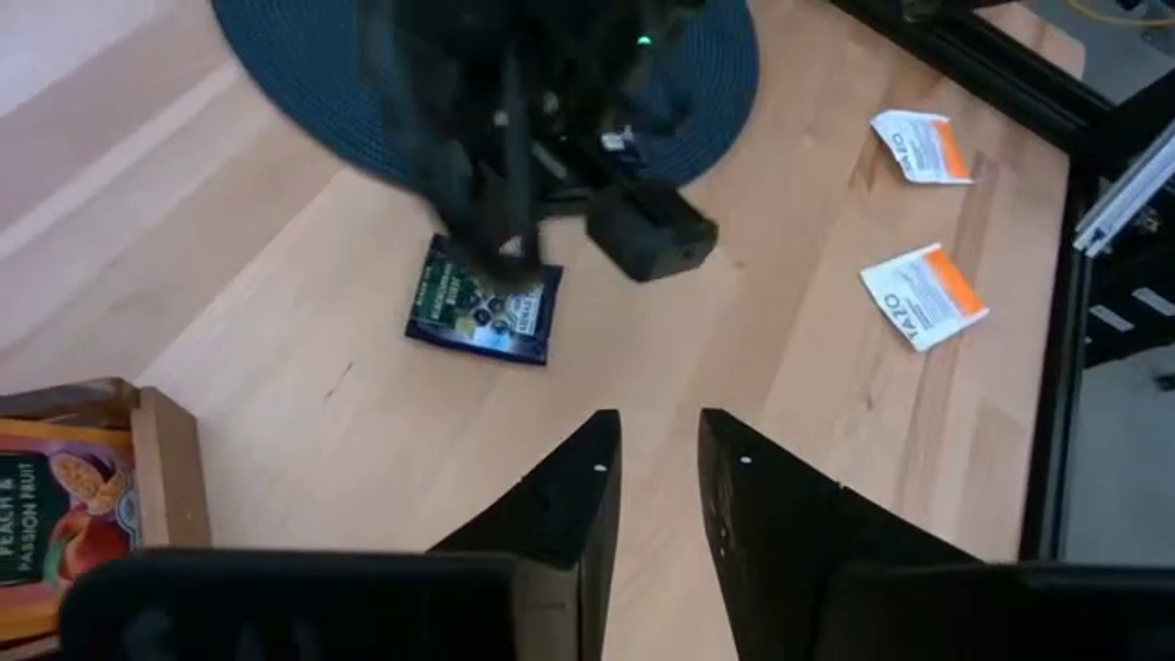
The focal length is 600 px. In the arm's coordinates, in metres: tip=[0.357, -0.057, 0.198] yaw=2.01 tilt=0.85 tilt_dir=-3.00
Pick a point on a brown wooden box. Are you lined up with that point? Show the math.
Brown wooden box: at (83, 481)
Going straight down, the gripper lands at: (483, 552)
Offset right in the picture ≈ -0.150 m
Offset up in the picture ≈ 0.014 m
Picture right, in the arm's axes = (cos(yaw), sin(yaw)) = (cos(2.01), sin(2.01)) = (-0.425, 0.905)
Picture up, in the arm's axes = (-sin(yaw), cos(yaw)) = (-0.905, -0.425)
Move = offset right × picture right + offset up × picture up = -0.150 × (-0.425, 0.905) + 0.014 × (-0.905, -0.425) = (0.051, -0.142) m
Target = tip + move = (0.357, -0.057) + (0.051, -0.142) = (0.408, -0.199) m
Distance to move = √(0.051² + (-0.142)²) = 0.151 m
Lined up (within 0.02 m)? 0.151 ≥ 0.02, so no
